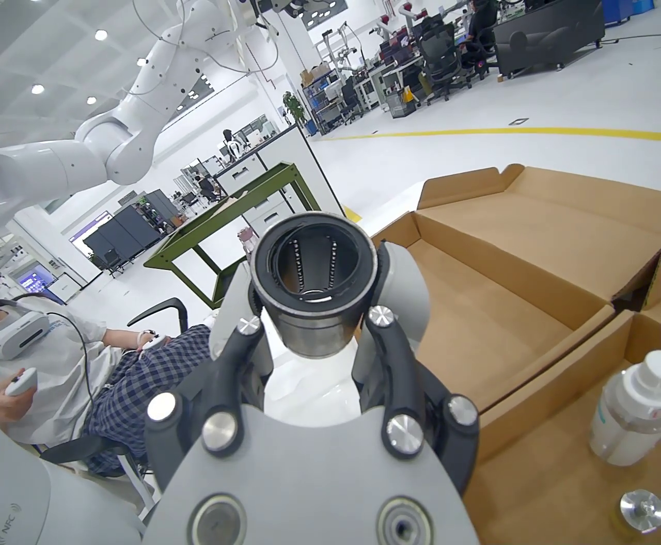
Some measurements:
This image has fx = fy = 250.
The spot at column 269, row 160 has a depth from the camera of 1.91 metres.
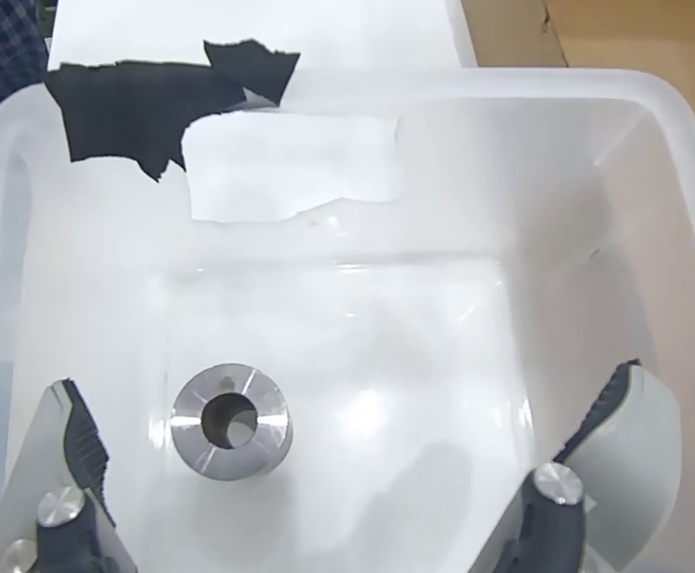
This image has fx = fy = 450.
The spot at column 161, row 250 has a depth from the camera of 0.21 metres.
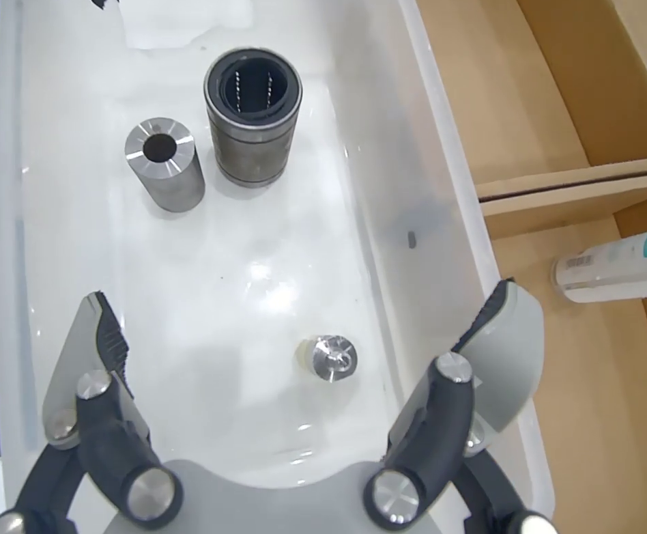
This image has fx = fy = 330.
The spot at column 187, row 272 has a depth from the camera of 0.21 metres.
